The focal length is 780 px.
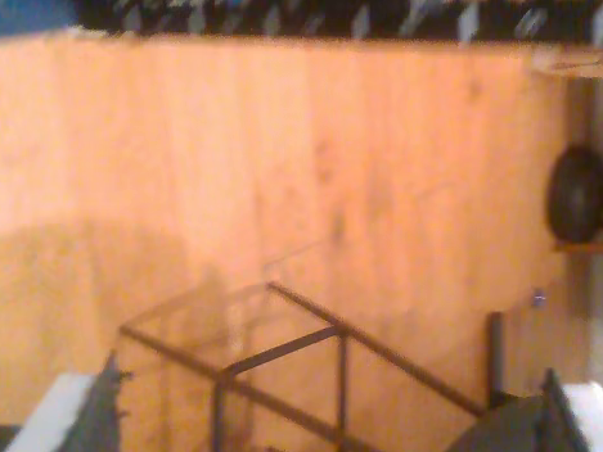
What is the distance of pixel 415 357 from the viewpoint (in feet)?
3.92

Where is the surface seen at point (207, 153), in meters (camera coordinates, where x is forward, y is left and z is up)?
(0.752, 0.090, 0.070)

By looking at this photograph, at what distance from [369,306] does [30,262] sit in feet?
1.77

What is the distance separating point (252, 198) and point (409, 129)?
0.31 m

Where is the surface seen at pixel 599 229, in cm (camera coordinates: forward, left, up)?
(153.8, -59.1, -0.6)

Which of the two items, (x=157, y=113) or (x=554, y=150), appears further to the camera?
(x=554, y=150)

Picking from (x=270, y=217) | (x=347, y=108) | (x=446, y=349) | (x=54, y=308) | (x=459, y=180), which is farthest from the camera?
(x=446, y=349)

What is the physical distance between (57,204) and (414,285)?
2.115 feet

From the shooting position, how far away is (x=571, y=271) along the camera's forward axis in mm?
1648

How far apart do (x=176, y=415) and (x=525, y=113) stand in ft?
2.66

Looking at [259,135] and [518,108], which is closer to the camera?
[259,135]

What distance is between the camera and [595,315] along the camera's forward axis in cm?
170.7

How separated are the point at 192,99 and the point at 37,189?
0.17m

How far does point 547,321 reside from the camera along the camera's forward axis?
1.61 m

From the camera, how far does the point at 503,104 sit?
1243 millimetres

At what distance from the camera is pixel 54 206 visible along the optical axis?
626mm

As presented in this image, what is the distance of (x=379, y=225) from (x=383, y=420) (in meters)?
0.29

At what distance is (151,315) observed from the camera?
2.438 ft

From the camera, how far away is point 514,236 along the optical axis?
4.578ft

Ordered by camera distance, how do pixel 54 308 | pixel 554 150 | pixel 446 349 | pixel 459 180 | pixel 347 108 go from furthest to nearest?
1. pixel 554 150
2. pixel 446 349
3. pixel 459 180
4. pixel 347 108
5. pixel 54 308

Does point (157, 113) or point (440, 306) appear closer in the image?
point (157, 113)

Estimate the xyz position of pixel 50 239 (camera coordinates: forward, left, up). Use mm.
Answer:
(632, 198, -10)

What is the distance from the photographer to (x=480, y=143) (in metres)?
1.21
